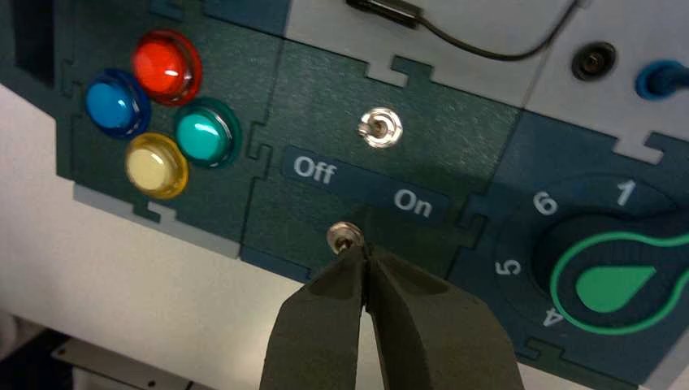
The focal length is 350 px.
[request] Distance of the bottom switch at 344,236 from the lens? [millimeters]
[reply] approximately 161 millimeters
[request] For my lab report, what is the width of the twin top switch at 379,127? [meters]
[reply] approximately 0.017 meters
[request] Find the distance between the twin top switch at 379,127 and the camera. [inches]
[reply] approximately 5.8 inches
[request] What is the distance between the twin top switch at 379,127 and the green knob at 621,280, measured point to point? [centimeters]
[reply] approximately 10.7 centimeters
